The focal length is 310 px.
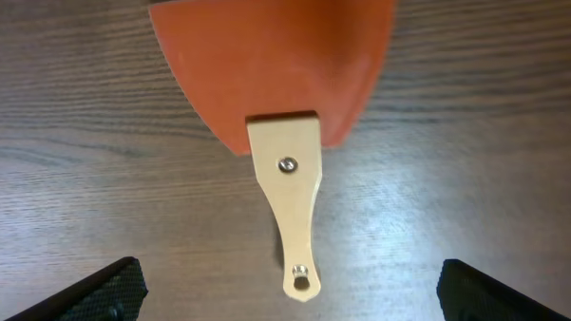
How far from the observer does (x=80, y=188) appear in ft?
0.605

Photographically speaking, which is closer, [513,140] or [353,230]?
[513,140]

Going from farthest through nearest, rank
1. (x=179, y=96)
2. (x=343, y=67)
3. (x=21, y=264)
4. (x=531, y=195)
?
(x=21, y=264) → (x=531, y=195) → (x=179, y=96) → (x=343, y=67)

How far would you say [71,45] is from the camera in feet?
0.474

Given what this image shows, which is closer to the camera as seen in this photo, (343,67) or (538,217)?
(343,67)

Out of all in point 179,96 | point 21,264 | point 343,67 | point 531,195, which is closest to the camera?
point 343,67

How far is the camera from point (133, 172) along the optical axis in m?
0.178

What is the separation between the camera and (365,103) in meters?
0.141

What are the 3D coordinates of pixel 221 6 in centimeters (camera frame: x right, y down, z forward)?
(-2.5, -6.2, 12.3)

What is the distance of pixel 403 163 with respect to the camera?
0.170 metres

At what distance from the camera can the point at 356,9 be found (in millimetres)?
122

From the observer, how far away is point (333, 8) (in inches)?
4.79

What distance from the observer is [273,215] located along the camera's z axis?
0.190 meters

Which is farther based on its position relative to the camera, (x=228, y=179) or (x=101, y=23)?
(x=228, y=179)

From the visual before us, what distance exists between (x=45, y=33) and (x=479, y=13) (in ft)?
0.646

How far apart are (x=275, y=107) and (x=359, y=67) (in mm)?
41

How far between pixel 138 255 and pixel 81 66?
0.127 m

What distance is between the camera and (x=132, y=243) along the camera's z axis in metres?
0.205

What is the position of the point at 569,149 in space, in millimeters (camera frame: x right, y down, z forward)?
(153, -6, 163)

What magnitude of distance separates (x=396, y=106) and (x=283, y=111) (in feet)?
0.191

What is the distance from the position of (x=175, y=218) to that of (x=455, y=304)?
160 millimetres

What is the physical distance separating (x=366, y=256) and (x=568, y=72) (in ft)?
0.481

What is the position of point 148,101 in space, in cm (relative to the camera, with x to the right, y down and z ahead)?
(-7.0, -3.0, 15.7)
